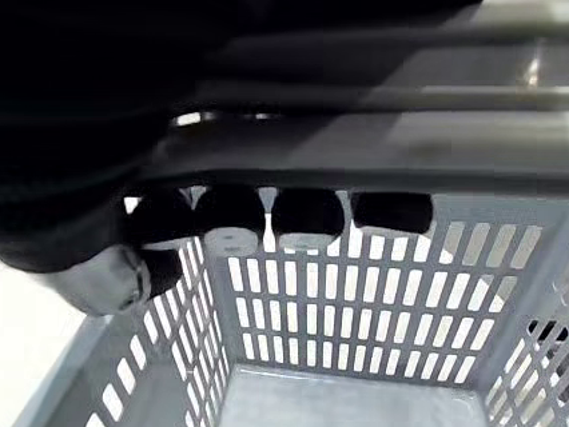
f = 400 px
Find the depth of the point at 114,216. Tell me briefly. From where the picture was taken, the point at 114,216 is about 76 mm away.
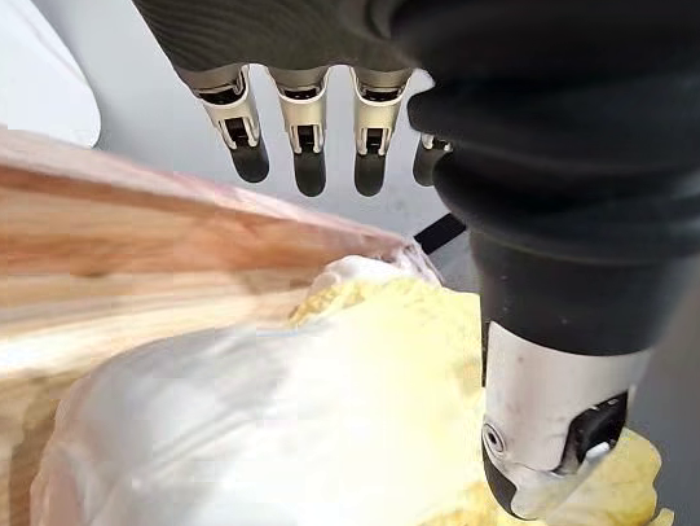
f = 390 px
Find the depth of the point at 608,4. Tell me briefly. From where the picture was taken, the point at 608,4 is about 44 mm away.
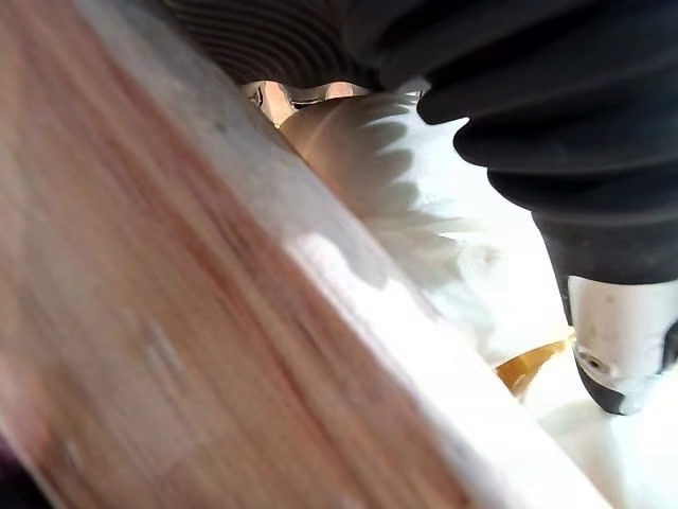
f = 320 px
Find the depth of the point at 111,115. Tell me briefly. From where the picture was taken, the point at 111,115 is about 60 mm away.
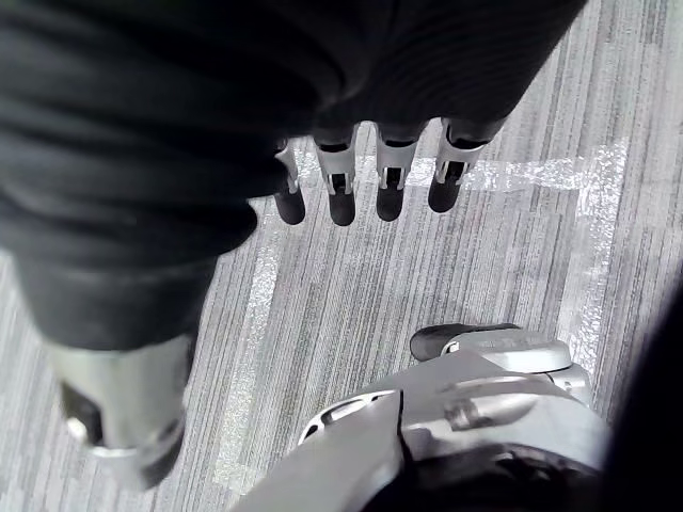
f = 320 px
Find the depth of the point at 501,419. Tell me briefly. From where the picture was taken, the point at 501,419 is about 149 mm away.
